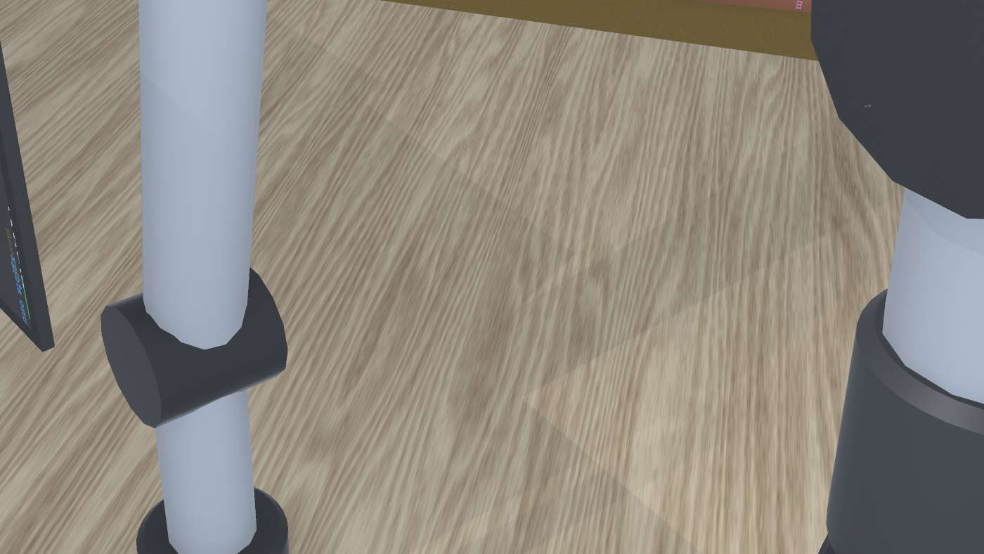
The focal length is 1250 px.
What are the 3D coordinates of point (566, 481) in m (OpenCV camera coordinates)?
(0.046, 0.126, 0.773)

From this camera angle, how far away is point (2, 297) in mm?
750

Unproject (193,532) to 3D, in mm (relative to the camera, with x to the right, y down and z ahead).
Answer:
(-154, 132, 645)

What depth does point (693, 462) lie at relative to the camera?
2.602 feet

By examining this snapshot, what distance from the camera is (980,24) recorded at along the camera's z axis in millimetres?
181

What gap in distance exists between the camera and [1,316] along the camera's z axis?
2.858 feet

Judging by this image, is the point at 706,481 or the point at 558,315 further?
the point at 558,315

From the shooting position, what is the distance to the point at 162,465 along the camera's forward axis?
2.069ft

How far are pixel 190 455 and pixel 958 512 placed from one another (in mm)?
454

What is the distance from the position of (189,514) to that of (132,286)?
0.31 metres

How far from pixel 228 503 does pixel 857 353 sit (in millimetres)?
460

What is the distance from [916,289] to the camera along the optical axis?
0.22 meters

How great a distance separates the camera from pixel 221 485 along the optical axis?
63.0 centimetres

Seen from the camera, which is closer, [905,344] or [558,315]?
[905,344]

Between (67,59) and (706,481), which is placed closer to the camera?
(706,481)

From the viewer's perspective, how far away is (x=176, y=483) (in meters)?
0.63

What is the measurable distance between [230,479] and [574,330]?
336mm

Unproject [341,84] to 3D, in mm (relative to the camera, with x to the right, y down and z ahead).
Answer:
(-144, -184, 1192)

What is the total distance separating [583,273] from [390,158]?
8.88 inches

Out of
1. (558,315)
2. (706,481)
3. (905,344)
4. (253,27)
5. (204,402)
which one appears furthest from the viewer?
(558,315)

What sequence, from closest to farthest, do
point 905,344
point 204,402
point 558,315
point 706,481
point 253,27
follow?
point 905,344
point 253,27
point 204,402
point 706,481
point 558,315

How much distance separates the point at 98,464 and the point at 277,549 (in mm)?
157

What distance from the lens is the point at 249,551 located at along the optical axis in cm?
66.5
